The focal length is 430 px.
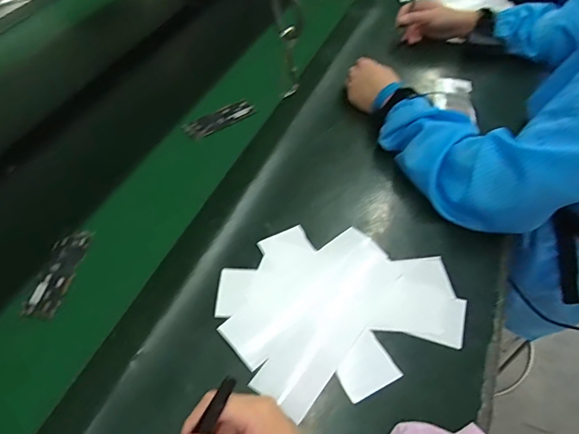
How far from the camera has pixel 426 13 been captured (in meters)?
0.813

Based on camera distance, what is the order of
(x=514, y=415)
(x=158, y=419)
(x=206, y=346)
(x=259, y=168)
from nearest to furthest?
(x=158, y=419) → (x=206, y=346) → (x=259, y=168) → (x=514, y=415)

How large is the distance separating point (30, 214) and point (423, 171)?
564 mm

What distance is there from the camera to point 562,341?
3.359 ft

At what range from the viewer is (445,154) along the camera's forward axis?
0.564 metres

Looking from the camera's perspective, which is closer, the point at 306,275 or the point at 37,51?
the point at 306,275

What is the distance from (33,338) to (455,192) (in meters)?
0.525

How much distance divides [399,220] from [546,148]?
0.599 feet

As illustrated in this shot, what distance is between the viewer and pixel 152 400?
16.24 inches

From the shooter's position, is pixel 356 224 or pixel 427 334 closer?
pixel 427 334

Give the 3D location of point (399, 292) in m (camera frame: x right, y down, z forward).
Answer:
(0.128, 0.088, 0.508)

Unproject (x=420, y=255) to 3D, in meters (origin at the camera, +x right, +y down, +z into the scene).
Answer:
(0.161, 0.047, 0.537)

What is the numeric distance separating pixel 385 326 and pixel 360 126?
0.345 metres

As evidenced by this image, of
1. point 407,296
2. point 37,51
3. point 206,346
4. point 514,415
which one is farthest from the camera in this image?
point 514,415

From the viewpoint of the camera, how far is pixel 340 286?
1.702 feet

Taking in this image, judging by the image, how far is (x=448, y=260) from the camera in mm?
529

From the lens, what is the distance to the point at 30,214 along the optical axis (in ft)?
2.018

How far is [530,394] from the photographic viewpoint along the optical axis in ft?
3.480

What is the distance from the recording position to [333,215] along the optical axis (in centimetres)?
57.9

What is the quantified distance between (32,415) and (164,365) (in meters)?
0.133

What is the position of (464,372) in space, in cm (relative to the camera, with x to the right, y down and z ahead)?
(18.1, 16.2, 45.3)

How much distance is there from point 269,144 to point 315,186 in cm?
10.2

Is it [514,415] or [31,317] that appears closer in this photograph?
[31,317]
